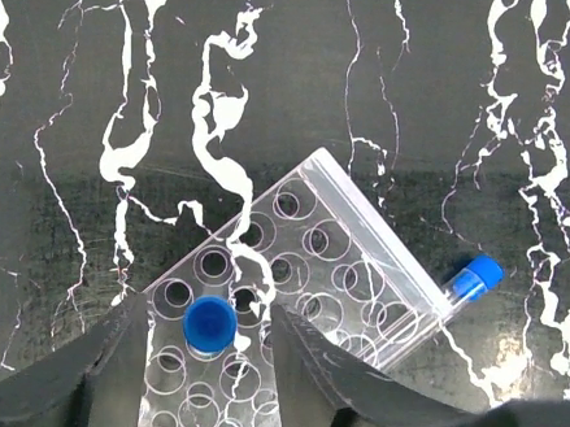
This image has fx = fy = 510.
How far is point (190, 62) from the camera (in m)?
0.214
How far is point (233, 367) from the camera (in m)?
0.210
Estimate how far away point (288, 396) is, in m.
0.124
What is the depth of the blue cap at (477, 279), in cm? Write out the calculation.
Physical size ≈ 2.0 cm
Opposite edges: (460, 297), (495, 262)
Size in the image = √((495 - 460)² + (297 - 262)²) = 49 px
Depth = focal length × physical size / size in the image = 510 × 2.0 / 49 = 20.8 cm
